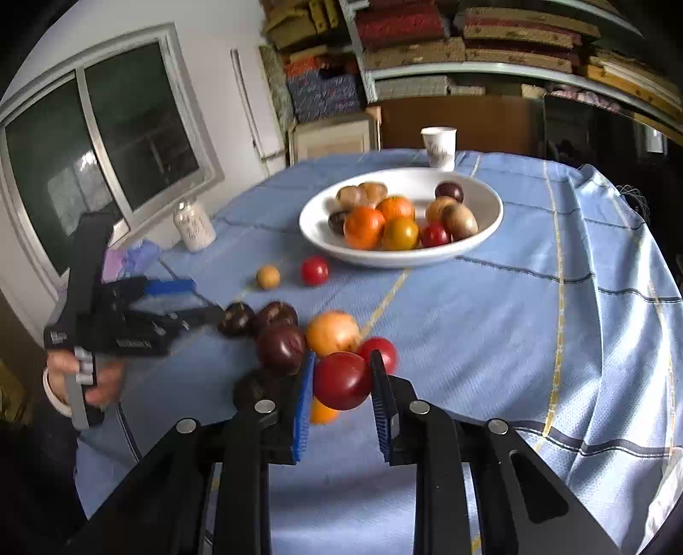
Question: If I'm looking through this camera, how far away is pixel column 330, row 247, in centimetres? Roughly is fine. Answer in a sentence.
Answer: In this image, the depth of pixel column 330, row 247 is roughly 25 cm.

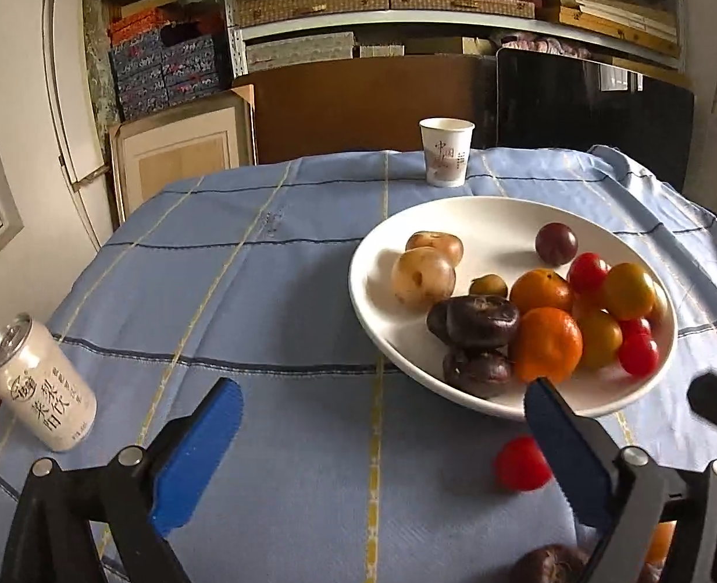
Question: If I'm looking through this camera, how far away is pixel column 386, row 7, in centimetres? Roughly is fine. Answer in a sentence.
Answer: In this image, the depth of pixel column 386, row 7 is roughly 93 cm.

